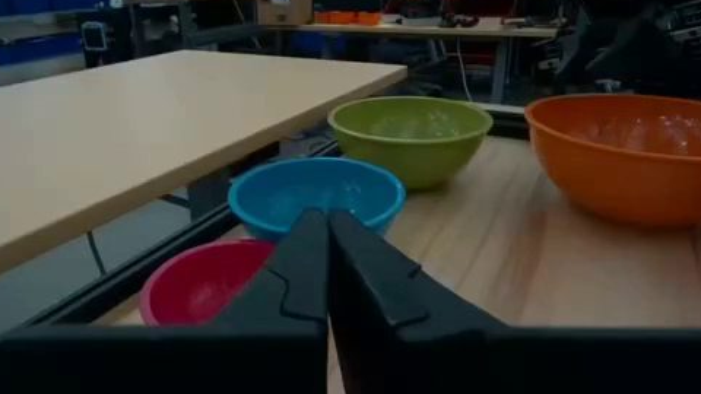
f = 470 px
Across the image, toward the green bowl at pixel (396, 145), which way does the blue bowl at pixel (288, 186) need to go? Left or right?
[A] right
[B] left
[A] right
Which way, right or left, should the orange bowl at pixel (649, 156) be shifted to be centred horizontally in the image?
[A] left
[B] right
[A] left
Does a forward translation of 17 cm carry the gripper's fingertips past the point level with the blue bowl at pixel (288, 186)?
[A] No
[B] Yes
[A] No
